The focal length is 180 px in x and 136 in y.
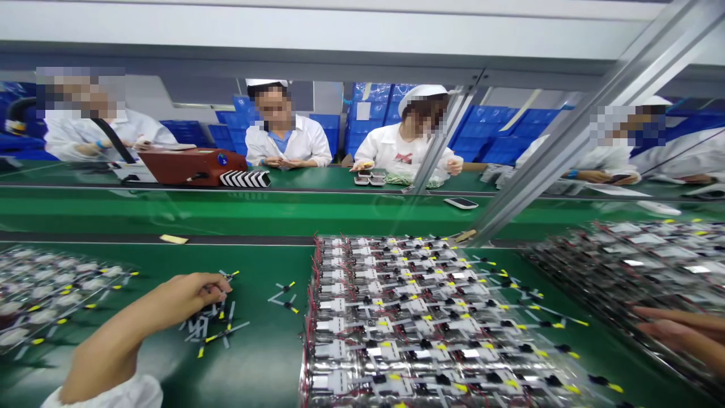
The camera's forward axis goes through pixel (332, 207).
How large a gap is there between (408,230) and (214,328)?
898 mm

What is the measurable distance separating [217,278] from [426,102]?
3.278ft

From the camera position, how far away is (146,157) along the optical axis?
651 millimetres

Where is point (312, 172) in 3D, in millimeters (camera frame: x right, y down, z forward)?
(-141, -326, 1266)

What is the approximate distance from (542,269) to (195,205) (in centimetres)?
130.0

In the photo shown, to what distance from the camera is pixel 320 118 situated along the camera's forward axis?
10.113 feet

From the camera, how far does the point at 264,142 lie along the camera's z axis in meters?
1.080

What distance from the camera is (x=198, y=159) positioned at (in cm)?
64.3

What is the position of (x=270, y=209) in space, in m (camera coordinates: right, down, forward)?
(-0.411, 0.021, 1.175)

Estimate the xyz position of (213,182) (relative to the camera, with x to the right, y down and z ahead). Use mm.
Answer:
(-481, -130, 718)

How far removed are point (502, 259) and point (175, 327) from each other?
70.7 cm

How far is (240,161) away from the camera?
0.880 meters

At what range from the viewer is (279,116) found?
0.844 metres

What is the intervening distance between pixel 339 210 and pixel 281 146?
673mm

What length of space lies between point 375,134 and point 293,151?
0.490 m

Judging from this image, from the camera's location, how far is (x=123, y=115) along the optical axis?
84.4 cm

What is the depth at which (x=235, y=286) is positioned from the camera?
34.3 cm

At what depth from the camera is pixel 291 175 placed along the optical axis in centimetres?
104.1
